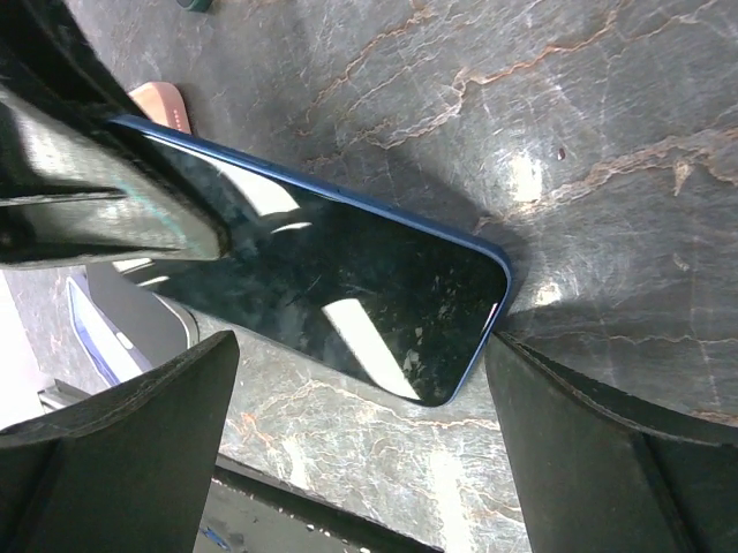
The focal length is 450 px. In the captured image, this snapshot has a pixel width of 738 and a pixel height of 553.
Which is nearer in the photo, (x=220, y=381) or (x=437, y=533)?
(x=220, y=381)

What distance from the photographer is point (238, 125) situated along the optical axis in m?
0.208

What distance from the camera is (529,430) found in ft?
0.361

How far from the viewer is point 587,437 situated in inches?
3.21

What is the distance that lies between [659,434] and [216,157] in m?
0.136

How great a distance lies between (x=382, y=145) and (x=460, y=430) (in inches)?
4.36

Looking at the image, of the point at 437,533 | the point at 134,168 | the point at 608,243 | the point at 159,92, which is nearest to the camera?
the point at 608,243

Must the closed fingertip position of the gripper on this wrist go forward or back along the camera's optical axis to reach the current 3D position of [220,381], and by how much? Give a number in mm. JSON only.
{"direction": "back", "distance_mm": 18}

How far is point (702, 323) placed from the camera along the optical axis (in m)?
0.113

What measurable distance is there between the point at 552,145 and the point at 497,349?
0.061 m

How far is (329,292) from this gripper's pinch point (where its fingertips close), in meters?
0.023

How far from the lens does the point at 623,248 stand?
0.119 meters

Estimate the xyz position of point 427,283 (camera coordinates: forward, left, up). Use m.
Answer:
(0.145, -0.019, -0.002)

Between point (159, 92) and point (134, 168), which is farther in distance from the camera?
point (159, 92)

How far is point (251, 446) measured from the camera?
0.948 feet

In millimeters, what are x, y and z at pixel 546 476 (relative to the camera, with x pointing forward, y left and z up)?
(101, -40, -45)

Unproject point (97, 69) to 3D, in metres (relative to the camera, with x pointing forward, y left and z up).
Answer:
(0.156, 0.094, 0.073)

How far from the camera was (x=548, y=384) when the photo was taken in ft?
0.323

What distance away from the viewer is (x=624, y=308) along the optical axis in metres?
0.123

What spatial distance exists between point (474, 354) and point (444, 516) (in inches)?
3.46

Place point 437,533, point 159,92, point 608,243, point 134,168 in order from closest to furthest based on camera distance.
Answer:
point 608,243, point 134,168, point 437,533, point 159,92

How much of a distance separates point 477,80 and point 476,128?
0.54 inches

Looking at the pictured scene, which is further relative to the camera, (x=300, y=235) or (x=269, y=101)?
(x=269, y=101)

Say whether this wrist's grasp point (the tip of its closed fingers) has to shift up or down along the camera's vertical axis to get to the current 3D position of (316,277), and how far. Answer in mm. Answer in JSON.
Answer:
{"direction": "up", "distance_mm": 21}

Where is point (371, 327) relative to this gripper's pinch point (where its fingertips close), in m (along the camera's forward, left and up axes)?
(0.014, -0.004, 0.003)

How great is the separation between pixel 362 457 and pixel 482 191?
0.143m

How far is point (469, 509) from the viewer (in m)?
0.182
